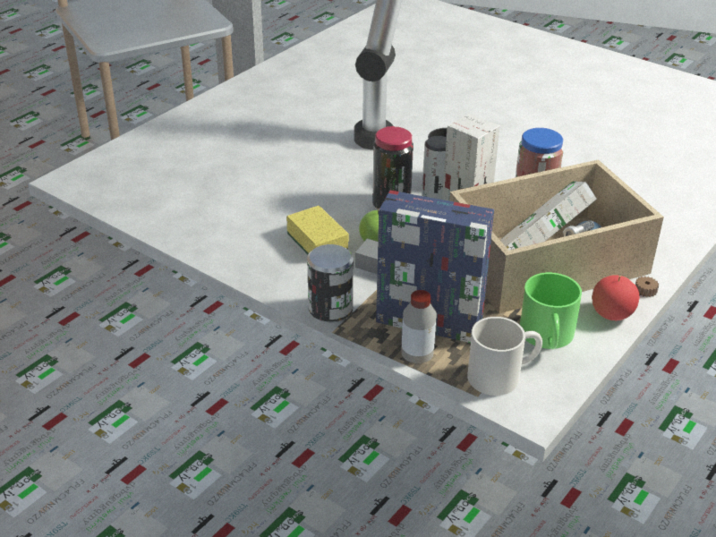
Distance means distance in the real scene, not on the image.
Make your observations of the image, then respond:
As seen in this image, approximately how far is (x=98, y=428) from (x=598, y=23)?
110.91 inches

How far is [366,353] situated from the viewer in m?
1.596

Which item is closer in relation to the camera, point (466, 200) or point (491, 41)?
point (466, 200)

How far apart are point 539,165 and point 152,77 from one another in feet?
7.426

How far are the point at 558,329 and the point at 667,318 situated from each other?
124.1cm

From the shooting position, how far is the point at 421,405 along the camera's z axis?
240.6cm

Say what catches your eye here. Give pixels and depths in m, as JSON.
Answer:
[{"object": "gear", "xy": [647, 286], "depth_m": 1.713}, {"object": "mug", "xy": [498, 364], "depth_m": 1.485}]

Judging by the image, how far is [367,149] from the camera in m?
2.102

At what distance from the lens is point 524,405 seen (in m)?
1.507

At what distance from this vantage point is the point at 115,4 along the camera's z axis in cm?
315.6

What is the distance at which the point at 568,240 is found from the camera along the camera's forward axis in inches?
64.59

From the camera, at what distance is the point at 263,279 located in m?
1.747

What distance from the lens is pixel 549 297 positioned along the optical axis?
165.4 centimetres

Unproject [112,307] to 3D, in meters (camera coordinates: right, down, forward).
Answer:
(-0.653, 0.103, 2.690)

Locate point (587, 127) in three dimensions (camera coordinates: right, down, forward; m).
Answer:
(0.496, -0.304, 2.187)

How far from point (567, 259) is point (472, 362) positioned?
0.277 m

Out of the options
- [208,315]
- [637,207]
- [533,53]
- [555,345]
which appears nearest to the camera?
[555,345]

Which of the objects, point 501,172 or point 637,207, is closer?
point 637,207
